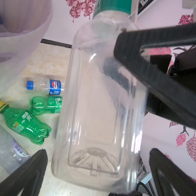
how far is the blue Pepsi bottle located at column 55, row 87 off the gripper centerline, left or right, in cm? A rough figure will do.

Roughly 15 cm left.

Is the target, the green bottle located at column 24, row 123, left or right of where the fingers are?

Easy: left.

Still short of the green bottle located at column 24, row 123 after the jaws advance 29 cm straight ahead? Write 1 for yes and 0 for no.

0

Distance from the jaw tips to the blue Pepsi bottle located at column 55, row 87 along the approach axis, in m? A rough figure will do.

0.32 m along the approach axis.

